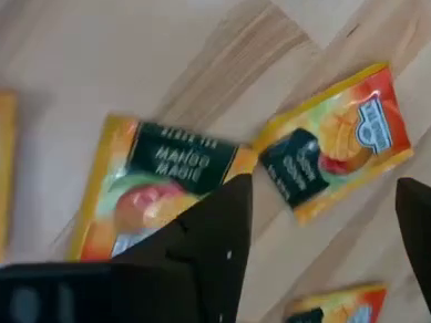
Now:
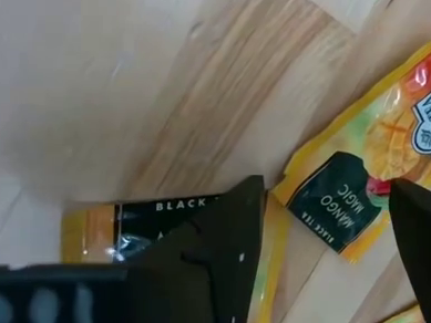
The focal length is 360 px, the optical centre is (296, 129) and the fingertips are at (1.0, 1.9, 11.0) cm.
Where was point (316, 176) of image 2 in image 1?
[283, 142]
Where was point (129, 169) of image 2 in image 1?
[163, 103]
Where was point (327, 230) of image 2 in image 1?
[286, 187]
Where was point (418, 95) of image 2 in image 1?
[361, 101]
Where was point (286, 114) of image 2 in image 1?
[268, 93]
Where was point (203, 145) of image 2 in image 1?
[211, 99]
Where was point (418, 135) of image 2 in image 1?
[360, 130]
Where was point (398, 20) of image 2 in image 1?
[352, 48]
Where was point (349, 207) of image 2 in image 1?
[304, 173]
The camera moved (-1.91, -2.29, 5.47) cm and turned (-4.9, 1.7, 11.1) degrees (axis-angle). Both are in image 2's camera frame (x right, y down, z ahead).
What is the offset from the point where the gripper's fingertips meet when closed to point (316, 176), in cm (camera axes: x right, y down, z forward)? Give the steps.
In image 1: (283, 142)
Lens distortion: small
Without the rotation = (283, 142) rotated by (4.9, -1.7, -11.1) degrees = (272, 115)
Disparity in y = 115 - 176 = -61 px
Pixels from centre = 115 - 129 = -14 px
Depth = (focal length · move down - pixels from centre · move ahead) / disparity = (360 · (-2.29) - (-14) · 5.47) / (-61) = (-824.4 - (-76.58)) / (-61) = -747.82 / (-61) = 12.3 cm
Right of the camera = (x - centre x) · depth / focal length = (316 - 296) · 12.3 / 360 = 0.7 cm
Down from the camera = (y - centre y) · depth / focal length = (176 - 129) · 12.3 / 360 = 1.6 cm
Offset = (right, down, depth) - fingertips = (0.7, 1.6, 12.3) - (1.0, 1.9, 11.0) = (-0.3, -0.3, 1.3) cm
If I closed now, would that point be between the fingertips? maybe
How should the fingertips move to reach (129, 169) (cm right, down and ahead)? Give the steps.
In image 1: (163, 103)
Lens distortion: small
Without the rotation = (163, 103) rotated by (4.9, -1.7, -11.1) degrees = (144, 99)
Disparity in y = 99 - 169 = -70 px
Pixels from centre = 99 - 129 = -30 px
Depth = (focal length · move down - pixels from centre · move ahead) / disparity = (360 · (-2.29) - (-30) · 5.47) / (-70) = (-824.4 - (-164.1)) / (-70) = -660.3 / (-70) = 9.4 cm
Right of the camera = (x - centre x) · depth / focal length = (129 - 296) · 9.4 / 360 = -4.4 cm
Down from the camera = (y - centre y) · depth / focal length = (169 - 129) · 9.4 / 360 = 1.0 cm
Offset = (right, down, depth) - fingertips = (-4.4, 1.0, 9.4) - (1.0, 1.9, 11.0) = (-5.4, -0.9, -1.6) cm
If I closed now, would that point be between the fingertips? no
